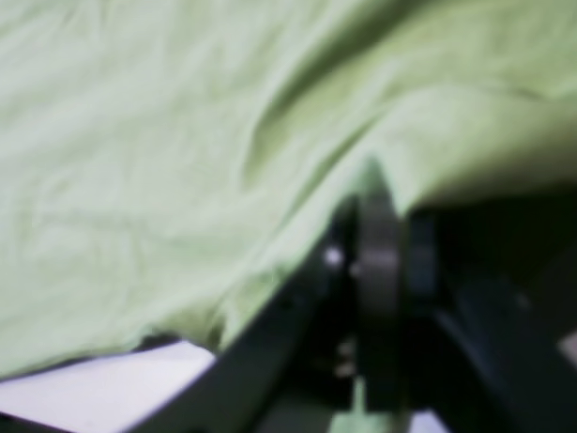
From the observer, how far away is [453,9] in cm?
16.3

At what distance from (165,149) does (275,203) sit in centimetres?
8.4

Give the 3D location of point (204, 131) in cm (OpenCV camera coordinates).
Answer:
(-3.4, -3.6, 24.2)

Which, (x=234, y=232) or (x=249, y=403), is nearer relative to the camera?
(x=249, y=403)

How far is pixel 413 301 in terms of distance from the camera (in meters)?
0.09

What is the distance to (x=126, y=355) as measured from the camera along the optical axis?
0.26m

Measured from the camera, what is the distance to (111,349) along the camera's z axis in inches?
10.33

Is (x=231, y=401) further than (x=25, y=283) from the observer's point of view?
No

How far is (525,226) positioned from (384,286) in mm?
71

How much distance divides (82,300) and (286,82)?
162 millimetres

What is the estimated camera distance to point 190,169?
0.797ft

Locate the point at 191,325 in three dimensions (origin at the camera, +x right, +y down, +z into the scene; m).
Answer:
(-0.037, 0.044, 0.216)

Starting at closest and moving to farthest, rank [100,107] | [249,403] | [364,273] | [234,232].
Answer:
[249,403] < [364,273] < [234,232] < [100,107]

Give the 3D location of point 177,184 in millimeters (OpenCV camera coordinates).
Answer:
(-47, -13, 247)

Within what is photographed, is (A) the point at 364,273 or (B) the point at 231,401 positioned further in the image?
(A) the point at 364,273

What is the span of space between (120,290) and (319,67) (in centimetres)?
14.7

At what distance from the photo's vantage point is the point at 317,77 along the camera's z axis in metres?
0.19

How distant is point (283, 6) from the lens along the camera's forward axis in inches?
8.83

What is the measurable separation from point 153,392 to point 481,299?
0.20m

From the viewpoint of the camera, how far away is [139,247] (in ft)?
0.85

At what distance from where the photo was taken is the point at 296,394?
0.248 ft

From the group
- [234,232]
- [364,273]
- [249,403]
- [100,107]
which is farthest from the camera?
[100,107]

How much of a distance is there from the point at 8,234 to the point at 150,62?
135mm
